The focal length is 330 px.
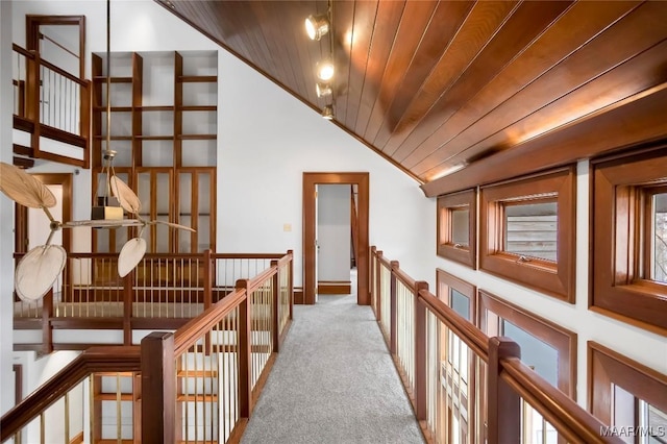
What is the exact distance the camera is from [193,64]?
539cm

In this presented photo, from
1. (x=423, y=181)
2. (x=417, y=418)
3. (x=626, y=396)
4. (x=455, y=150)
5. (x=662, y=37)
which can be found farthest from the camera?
(x=423, y=181)

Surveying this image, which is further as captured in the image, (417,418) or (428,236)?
(428,236)

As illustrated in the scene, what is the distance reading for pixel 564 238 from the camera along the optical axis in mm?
2055

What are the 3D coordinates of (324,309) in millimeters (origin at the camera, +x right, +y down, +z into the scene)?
(-130, 1276, 4773)

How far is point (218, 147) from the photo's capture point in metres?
5.21

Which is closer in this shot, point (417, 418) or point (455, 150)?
point (417, 418)

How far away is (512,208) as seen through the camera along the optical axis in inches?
119

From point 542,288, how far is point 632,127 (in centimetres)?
124

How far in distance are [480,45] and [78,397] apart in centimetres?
712

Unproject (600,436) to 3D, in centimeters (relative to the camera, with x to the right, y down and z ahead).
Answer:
(53, 43, 65)

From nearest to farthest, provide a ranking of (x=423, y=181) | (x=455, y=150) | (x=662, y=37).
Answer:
(x=662, y=37)
(x=455, y=150)
(x=423, y=181)

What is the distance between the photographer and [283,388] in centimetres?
247

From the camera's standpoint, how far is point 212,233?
5.24 meters

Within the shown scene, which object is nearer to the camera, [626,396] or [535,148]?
[626,396]

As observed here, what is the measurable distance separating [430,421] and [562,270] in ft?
4.09

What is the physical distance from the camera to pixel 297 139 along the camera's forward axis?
5.16 meters

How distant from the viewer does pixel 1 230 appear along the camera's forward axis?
2.30 metres

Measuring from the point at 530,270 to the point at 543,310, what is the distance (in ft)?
0.96

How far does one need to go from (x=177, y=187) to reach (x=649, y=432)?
5770 mm

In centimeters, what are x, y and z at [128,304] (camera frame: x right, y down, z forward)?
(-255, 103, 405)

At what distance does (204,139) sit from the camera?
5.36 meters

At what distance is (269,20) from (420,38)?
159 cm
